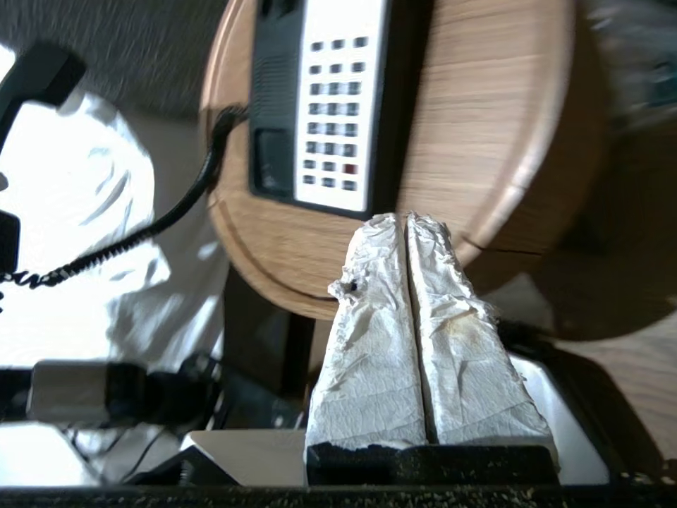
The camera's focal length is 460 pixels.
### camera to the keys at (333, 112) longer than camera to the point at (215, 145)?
no

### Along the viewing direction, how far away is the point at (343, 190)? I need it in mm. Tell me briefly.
The z-distance from the camera to the point at (343, 190) is 363 mm.

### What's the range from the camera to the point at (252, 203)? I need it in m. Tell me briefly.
Seen from the camera, the point at (252, 203) lies at a depth of 0.492 m.

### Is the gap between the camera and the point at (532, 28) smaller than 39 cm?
yes

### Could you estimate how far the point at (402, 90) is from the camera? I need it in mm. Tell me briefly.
Seen from the camera, the point at (402, 90) lies at a depth of 335 mm.

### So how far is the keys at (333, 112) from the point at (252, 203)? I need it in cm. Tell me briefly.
Going straight from the keys at (333, 112) to the point at (252, 203) covers 17.1 cm.

